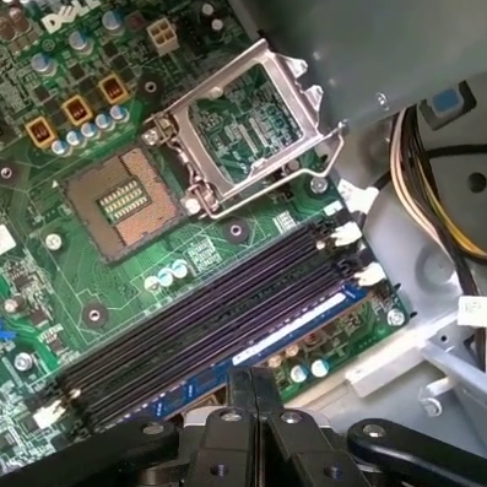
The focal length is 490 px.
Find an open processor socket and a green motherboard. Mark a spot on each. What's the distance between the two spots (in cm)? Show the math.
Open processor socket: pixel (124, 195), depth ≈ 21.6 cm
Green motherboard: pixel (9, 339), depth ≈ 21.7 cm
Offset in the image plane ≈ 8.3 cm
Depth offset = 21.7 − 21.6 = 0.1 cm
Straight-line distance = √(offset in the image plane² + depth offset²) = √(8.3² + 0.1²) = 8.3 cm
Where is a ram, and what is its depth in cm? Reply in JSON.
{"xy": [296, 328], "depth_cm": 19.5}
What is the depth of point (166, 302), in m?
0.220
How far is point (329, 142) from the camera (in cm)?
19.9
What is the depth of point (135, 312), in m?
0.220
